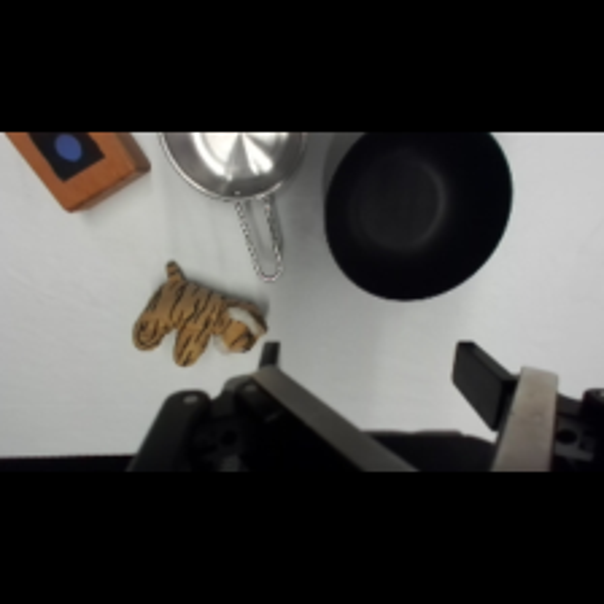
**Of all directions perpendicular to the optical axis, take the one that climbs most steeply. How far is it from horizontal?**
Roughly 20 deg

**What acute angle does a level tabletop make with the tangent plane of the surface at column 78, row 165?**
Roughly 1 deg

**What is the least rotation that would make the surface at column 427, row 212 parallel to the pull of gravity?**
Roughly 88 deg

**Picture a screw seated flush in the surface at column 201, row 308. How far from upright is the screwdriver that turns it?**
Roughly 36 deg

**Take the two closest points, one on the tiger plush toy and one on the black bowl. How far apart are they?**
Roughly 10.3 centimetres

